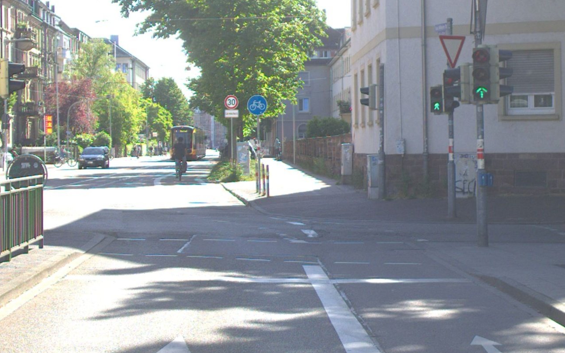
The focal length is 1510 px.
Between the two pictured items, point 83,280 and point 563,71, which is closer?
point 83,280

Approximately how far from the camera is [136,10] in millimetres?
73627

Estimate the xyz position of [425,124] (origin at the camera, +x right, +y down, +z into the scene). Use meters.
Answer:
(3.45, -1.25, 36.33)

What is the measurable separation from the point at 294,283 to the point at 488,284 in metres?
2.21

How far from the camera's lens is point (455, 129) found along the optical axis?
36.1 meters

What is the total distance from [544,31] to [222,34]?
3594 centimetres

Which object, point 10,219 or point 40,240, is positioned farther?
point 40,240

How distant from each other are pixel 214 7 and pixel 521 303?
52.0 metres

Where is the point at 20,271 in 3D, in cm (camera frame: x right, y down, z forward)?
(-296, 106, 1707)

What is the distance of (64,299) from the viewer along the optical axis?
15042 mm

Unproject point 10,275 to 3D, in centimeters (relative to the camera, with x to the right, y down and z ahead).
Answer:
(-296, 107, 1647)

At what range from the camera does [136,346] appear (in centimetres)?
1157

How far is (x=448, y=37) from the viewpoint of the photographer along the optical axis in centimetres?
3610

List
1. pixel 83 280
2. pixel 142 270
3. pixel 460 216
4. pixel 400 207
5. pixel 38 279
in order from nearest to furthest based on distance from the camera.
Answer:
pixel 38 279
pixel 83 280
pixel 142 270
pixel 460 216
pixel 400 207

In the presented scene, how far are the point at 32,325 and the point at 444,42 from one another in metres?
24.4

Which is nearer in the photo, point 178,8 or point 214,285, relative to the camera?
point 214,285

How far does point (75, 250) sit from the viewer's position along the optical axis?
2163 centimetres

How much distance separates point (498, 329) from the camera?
12.8 metres

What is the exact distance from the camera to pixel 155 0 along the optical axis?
74830 mm

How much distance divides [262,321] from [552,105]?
23.4m

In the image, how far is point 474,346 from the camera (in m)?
11.8

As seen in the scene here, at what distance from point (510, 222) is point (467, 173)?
5.22 metres

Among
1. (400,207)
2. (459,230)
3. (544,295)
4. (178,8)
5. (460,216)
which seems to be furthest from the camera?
(178,8)
